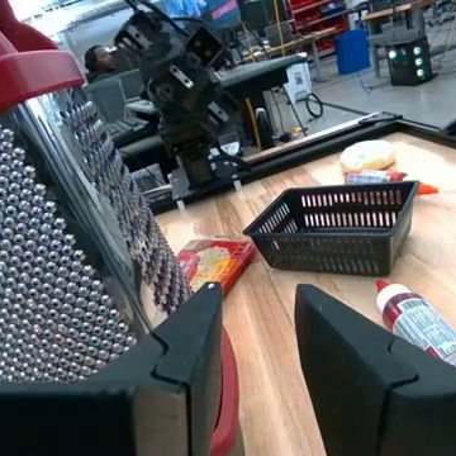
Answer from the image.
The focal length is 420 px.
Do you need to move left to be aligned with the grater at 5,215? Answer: yes
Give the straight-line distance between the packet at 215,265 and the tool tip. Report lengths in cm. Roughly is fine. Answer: approx 37 centimeters
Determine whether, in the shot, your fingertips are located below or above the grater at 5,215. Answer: below
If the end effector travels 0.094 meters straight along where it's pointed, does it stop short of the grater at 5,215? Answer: no
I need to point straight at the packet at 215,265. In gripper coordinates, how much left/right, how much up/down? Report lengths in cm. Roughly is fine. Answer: left: 2 centimeters, down: 15 centimeters
